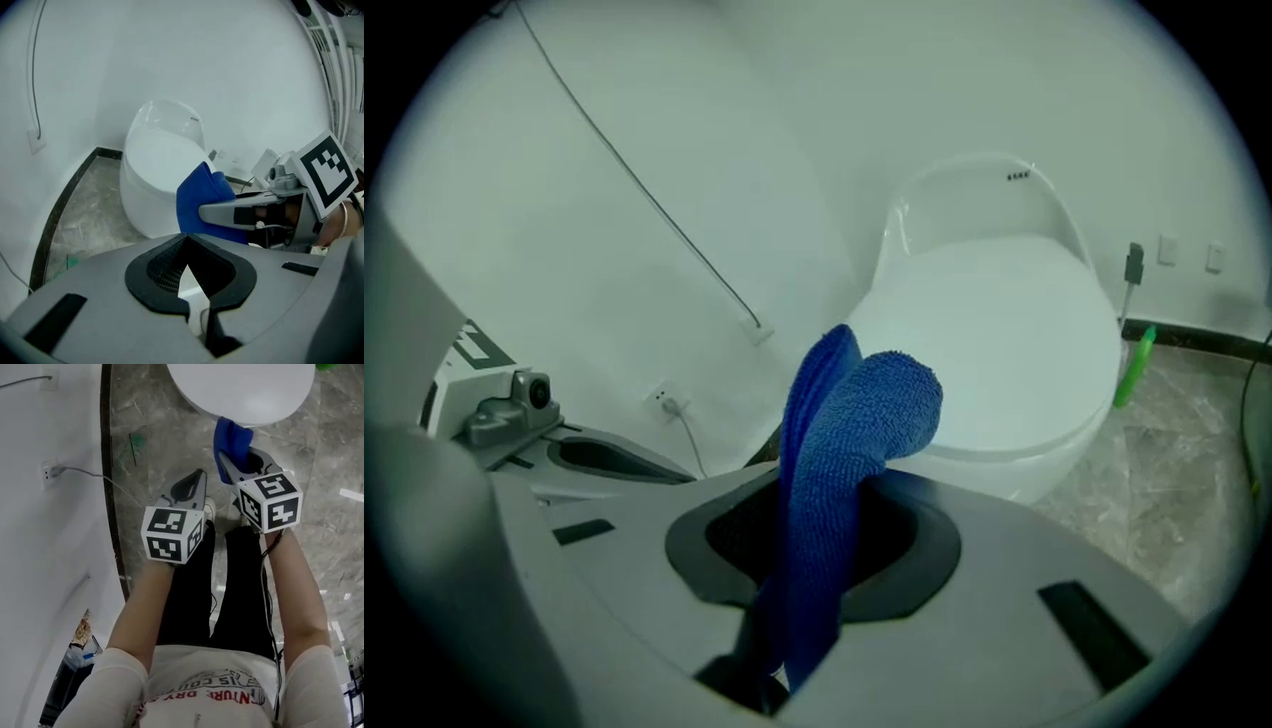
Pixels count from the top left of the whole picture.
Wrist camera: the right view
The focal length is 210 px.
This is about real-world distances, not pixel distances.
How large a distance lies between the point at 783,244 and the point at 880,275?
1.459ft

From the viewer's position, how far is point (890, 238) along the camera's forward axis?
45.1 cm

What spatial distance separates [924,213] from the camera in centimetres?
41.2

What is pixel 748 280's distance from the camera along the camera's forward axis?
2.072 feet

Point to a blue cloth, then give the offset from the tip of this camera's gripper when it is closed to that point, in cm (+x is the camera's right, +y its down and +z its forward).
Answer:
[839,457], offset (1.4, -1.8, -3.4)

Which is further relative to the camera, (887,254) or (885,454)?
(887,254)

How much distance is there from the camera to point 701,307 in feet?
1.771

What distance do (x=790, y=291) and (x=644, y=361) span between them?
515mm

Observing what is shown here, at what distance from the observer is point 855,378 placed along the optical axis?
91 millimetres

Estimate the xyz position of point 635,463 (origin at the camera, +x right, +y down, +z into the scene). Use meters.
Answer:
(-0.114, 0.064, 0.101)

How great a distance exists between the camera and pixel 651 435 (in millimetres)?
457

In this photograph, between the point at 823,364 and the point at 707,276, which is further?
the point at 707,276

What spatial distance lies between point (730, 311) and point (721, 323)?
44mm

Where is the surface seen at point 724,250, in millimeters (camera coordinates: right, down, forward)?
(-283, -328, 570)

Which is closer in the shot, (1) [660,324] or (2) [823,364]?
(2) [823,364]

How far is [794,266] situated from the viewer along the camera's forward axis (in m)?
0.755

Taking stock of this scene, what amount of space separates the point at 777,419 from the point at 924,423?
709mm

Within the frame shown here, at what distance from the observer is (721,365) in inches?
23.46
